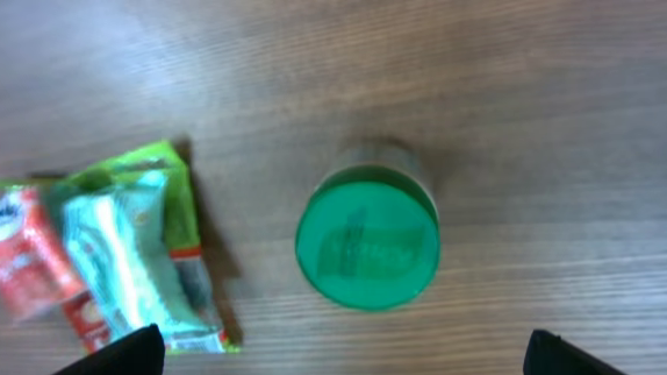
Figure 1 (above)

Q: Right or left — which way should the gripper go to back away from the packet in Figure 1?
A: right
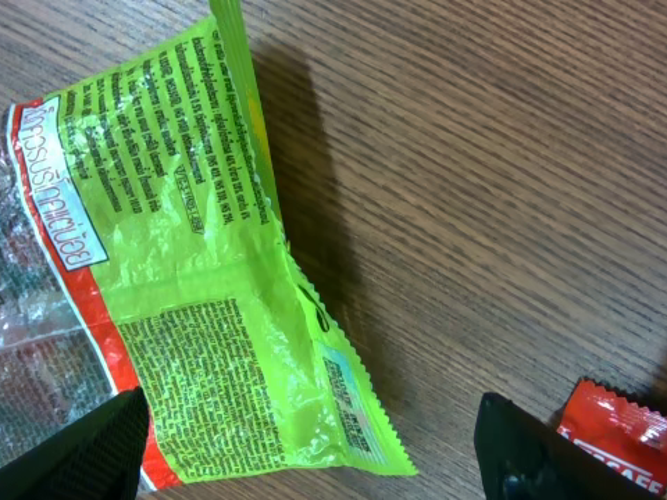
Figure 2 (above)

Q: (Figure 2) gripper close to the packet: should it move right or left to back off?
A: right
